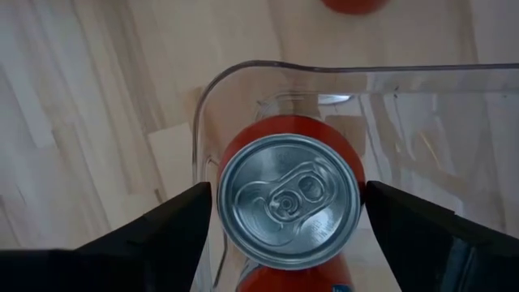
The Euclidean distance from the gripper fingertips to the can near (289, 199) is 11 mm.
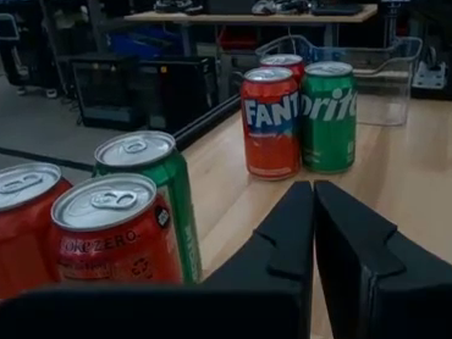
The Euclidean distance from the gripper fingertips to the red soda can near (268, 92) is 313 mm.
